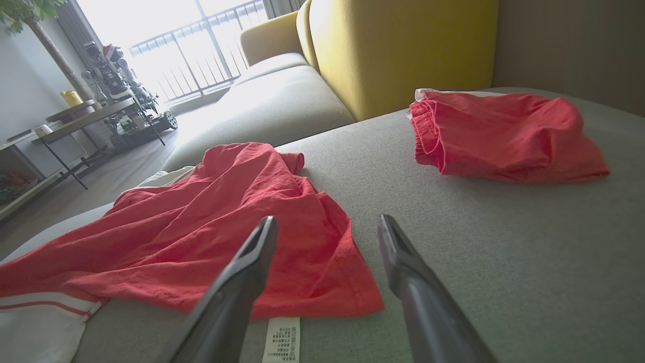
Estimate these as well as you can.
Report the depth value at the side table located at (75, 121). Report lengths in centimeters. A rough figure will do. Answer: 181
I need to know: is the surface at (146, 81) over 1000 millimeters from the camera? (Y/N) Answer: Y.
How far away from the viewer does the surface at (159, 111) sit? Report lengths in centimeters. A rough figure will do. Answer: 252
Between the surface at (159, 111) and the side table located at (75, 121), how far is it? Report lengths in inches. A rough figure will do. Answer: 31
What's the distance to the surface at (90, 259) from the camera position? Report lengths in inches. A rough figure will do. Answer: 10
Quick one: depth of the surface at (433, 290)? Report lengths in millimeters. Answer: 66
